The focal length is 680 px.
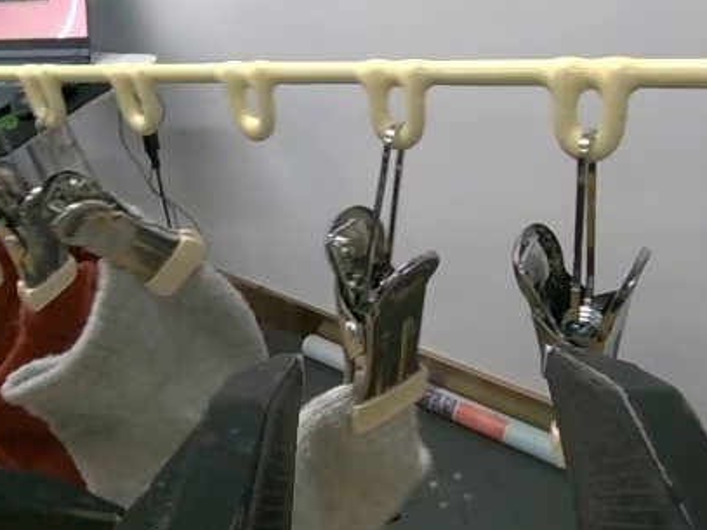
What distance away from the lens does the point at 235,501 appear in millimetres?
65

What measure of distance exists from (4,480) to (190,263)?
8.3 centimetres

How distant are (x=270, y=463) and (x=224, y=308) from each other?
0.538 ft

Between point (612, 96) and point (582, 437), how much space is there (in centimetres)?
9.0

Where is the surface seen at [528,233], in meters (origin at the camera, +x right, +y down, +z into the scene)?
(0.045, -0.008, 0.173)

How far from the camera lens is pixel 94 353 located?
0.210 metres

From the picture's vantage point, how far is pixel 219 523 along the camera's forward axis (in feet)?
0.205

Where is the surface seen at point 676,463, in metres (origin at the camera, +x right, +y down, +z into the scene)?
(0.032, 0.020, 0.066)

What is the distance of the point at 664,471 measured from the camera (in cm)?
6.5

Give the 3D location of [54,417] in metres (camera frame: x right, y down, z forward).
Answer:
(-0.098, 0.050, 0.221)

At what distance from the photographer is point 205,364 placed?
23.8 cm

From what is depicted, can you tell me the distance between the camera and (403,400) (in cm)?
18.5

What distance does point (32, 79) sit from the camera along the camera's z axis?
0.196m

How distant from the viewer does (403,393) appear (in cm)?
18.3

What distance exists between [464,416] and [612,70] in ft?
3.587

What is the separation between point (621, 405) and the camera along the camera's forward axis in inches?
3.01

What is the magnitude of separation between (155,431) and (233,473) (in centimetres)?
18.2
